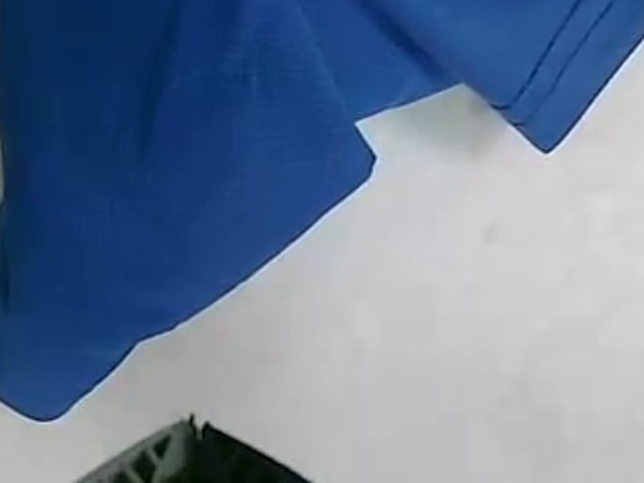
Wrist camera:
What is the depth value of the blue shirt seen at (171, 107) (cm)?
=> 18.6 cm
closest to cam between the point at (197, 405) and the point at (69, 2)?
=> the point at (69, 2)
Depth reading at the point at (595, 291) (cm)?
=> 23.1 cm
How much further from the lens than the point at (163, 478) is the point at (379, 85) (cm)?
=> 8.8 cm
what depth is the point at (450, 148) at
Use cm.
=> 23.1 cm
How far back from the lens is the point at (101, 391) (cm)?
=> 24.2 cm
